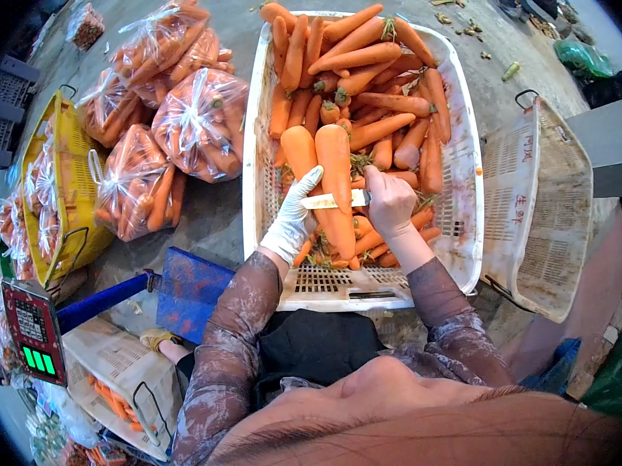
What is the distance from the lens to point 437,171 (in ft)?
1.73

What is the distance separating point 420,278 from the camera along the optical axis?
0.36 metres

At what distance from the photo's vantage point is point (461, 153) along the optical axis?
447 millimetres

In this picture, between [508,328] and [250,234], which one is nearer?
[250,234]

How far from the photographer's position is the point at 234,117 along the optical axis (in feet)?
1.76

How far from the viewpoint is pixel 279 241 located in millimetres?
367

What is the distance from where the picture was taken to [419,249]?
0.37 m

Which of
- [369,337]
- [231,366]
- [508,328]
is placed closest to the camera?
[231,366]

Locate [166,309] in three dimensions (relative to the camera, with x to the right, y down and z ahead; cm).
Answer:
(-48.8, 25.2, 66.9)

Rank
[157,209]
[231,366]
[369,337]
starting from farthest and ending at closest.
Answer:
[157,209]
[369,337]
[231,366]

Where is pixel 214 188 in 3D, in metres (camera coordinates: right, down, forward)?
(-0.319, -0.148, 0.735)

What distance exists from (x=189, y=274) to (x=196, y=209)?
0.22 meters

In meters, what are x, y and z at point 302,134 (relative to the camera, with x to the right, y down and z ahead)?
(-0.015, -0.157, 0.361)

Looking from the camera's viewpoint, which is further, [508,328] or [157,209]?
[508,328]

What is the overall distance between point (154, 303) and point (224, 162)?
632mm

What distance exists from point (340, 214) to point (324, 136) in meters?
0.12

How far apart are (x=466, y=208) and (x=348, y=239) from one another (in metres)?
0.31

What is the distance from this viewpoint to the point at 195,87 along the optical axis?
466 mm

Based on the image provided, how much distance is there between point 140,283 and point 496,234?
3.565 feet

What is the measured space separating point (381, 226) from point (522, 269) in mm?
858

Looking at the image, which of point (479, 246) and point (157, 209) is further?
point (157, 209)

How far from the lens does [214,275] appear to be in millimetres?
675

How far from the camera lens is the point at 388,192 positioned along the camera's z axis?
335mm
